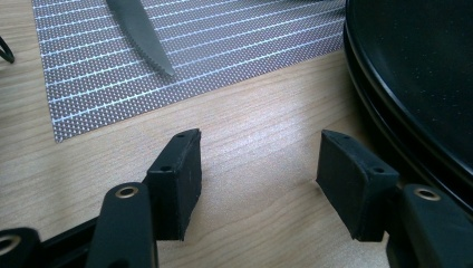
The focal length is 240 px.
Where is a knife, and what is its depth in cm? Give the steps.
Location: (138, 34)
Opposite edges: (130, 43), (153, 30)
Size in pixels = sqrt((153 - 130)**2 + (43 - 30)**2) = 26 px
Physical size ~ 1.7 cm
Depth = focal length * physical size / size in pixels = 240 * 1.7 / 26 = 15.7 cm
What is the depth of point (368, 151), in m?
0.078
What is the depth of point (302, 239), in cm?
9.9
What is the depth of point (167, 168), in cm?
6.8
